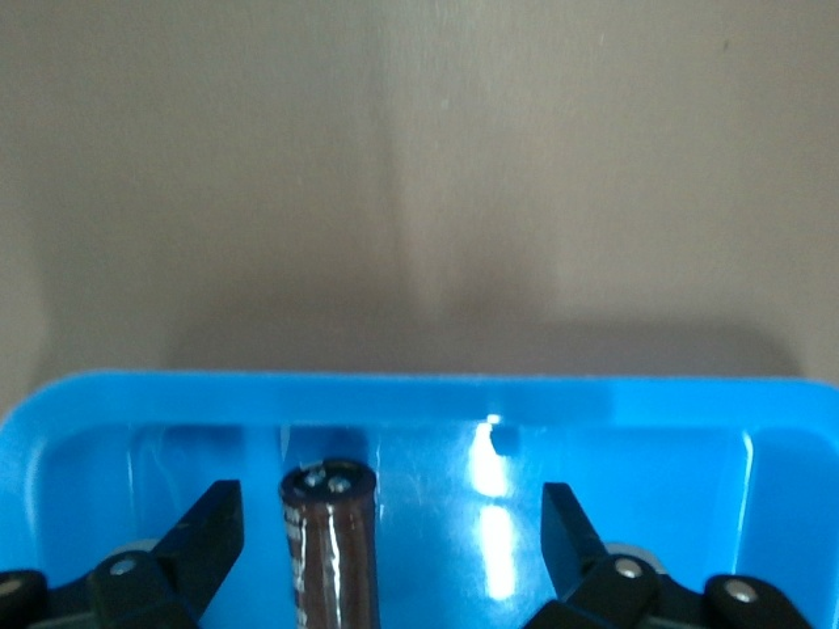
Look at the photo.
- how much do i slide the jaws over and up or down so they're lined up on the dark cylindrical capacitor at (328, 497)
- left 17 millimetres, up 12 millimetres
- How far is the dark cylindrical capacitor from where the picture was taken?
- approx. 147 millimetres
